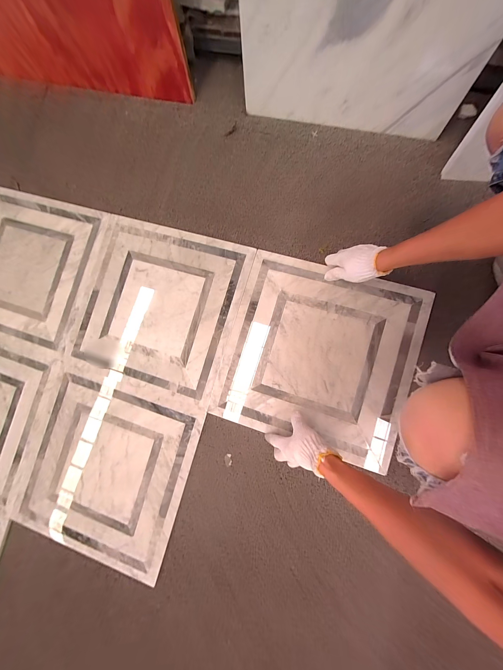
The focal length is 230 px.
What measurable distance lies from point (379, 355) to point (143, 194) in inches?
27.68

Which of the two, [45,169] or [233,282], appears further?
[45,169]

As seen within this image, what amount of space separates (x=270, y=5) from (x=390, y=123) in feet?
1.044

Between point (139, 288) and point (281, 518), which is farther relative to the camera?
point (139, 288)

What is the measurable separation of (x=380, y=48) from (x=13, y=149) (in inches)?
37.10

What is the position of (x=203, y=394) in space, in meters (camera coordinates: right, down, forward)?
(-0.112, 0.138, 0.539)

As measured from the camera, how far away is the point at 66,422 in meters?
0.575

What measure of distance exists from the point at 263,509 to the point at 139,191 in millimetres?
836

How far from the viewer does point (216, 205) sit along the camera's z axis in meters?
0.587

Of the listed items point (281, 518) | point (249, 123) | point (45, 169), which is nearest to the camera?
point (281, 518)

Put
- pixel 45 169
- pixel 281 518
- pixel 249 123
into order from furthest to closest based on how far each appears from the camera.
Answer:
pixel 45 169 > pixel 249 123 > pixel 281 518

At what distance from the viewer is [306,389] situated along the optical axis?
0.513 metres

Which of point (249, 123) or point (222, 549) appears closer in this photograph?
point (222, 549)

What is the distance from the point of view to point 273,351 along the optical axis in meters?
0.526

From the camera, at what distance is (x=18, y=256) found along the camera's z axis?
0.642 metres

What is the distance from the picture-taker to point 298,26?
441mm

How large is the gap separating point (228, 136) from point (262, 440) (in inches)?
29.51

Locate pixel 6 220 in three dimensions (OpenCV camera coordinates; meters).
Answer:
(-0.688, -0.320, 0.652)

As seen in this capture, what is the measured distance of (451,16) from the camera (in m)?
0.372

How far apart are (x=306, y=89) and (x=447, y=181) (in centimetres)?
36.7

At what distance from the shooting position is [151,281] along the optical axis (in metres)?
0.579

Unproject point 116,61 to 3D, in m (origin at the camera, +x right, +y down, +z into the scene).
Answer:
(-0.338, -0.686, 0.583)

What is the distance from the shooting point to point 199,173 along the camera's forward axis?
600 millimetres
